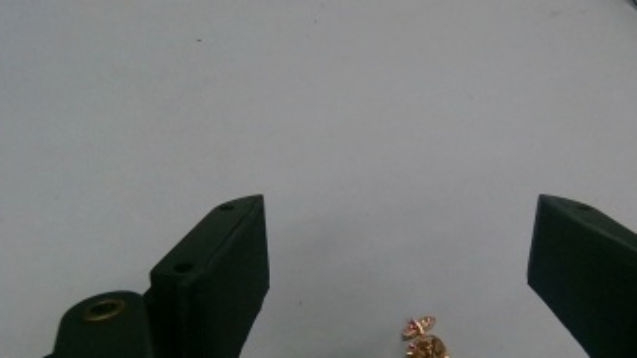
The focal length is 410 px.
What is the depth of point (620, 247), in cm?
7.8
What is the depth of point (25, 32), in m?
0.212
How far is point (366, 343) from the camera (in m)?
0.148
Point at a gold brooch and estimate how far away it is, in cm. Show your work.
Pixel: (426, 353)
Edge pixels: (408, 354), (441, 341)
Span in the image = √((441 - 408)² + (354 - 341)²) = 35 px
Actual span ≈ 1.3 cm
Depth = focal length · actual span / span in the image = 410 · 1.3 / 35 = 15.2 cm
